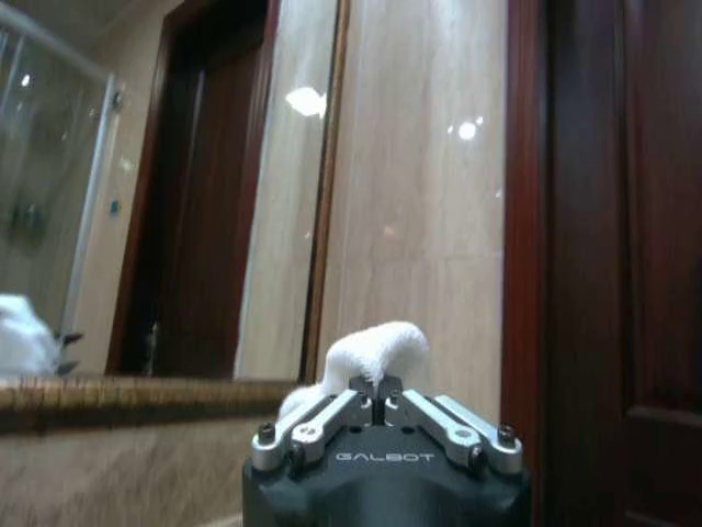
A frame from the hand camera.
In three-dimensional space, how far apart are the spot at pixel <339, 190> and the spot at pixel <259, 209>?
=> 24.7 centimetres.
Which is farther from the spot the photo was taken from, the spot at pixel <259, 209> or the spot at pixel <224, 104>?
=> The spot at pixel <224, 104>.
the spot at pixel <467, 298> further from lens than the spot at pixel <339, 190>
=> No.
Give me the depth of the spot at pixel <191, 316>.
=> 83.6 centimetres.
